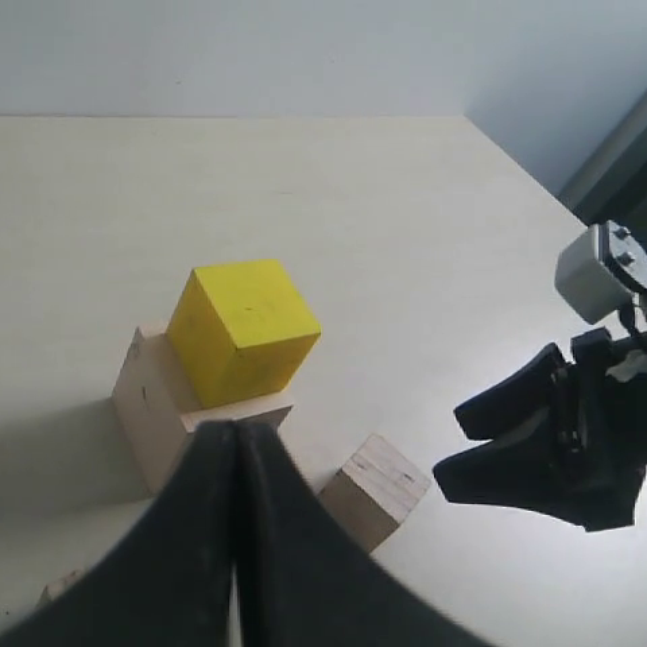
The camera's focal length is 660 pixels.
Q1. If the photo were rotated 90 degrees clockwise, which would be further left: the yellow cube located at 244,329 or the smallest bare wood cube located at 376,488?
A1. the smallest bare wood cube

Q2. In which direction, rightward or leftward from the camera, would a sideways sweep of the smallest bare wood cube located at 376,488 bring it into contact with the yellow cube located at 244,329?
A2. leftward

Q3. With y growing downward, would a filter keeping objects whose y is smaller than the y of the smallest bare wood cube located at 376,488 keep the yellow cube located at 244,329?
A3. yes

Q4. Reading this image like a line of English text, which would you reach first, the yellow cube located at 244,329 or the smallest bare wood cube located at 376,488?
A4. the yellow cube

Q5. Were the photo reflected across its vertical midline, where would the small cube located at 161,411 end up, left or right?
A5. right

